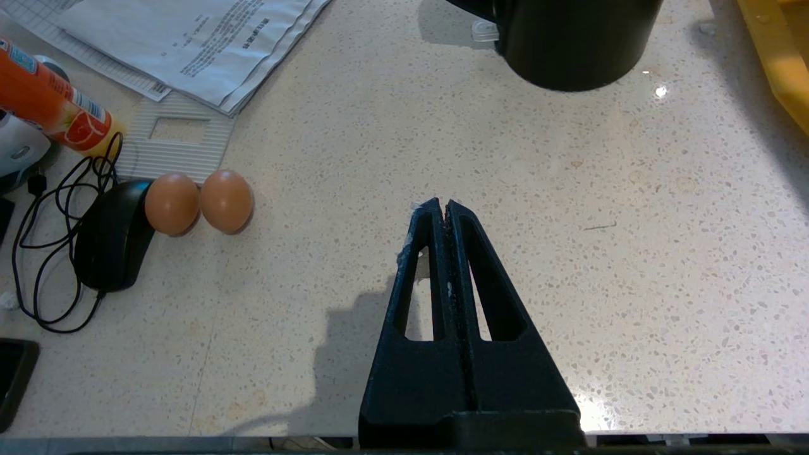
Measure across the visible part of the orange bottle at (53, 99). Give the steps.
Real size ≈ 5.5 cm
Opposite edges: (37, 128), (65, 78)
Size in the image = √((65 - 37)² + (128 - 78)²) = 57 px
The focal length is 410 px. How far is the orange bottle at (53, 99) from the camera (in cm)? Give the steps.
Distance = focal length × real size / size in the image = 410 × 5.5 / 57 = 39.6 cm
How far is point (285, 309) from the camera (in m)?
0.350
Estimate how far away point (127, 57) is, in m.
0.484
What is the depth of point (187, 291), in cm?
37.3
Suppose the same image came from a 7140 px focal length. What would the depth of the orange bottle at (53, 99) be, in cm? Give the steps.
Distance = focal length × real size / size in the image = 7140 × 5.5 / 57 = 688.9 cm
